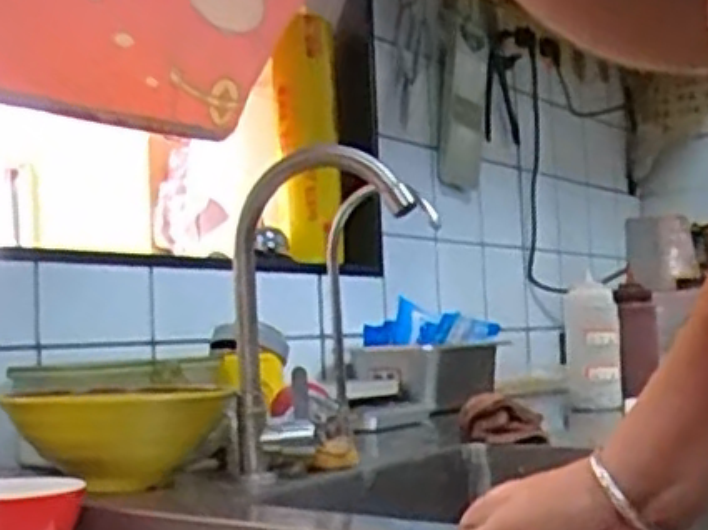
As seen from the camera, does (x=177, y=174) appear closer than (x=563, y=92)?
No

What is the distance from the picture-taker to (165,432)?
79.1cm

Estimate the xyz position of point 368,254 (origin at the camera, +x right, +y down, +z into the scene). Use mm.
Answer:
(22, -16, 1450)

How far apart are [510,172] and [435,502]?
95.9 centimetres

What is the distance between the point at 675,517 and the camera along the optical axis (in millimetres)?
478

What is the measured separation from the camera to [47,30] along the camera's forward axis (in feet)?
3.589

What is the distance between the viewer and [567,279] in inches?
76.83

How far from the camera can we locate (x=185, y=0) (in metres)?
1.245

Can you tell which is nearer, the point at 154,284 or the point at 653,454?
the point at 653,454

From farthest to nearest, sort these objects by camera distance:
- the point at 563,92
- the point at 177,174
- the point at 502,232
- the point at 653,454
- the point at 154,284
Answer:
1. the point at 177,174
2. the point at 563,92
3. the point at 502,232
4. the point at 154,284
5. the point at 653,454

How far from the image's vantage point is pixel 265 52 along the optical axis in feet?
4.474

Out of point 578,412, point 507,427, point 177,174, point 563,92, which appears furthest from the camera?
point 177,174

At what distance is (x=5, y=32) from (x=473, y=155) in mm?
837

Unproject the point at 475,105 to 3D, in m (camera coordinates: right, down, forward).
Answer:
(0.204, -0.267, 1.664)

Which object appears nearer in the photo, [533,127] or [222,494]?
[222,494]

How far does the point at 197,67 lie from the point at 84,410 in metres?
0.612

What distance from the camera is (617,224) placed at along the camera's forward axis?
84.31 inches

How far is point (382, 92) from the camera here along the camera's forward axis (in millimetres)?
1486

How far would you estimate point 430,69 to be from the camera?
159.2cm

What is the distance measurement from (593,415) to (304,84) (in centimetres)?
61.0

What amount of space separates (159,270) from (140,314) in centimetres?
5.5

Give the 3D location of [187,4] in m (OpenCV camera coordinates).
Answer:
(-0.208, -0.326, 1.248)

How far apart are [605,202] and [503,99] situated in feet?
1.563
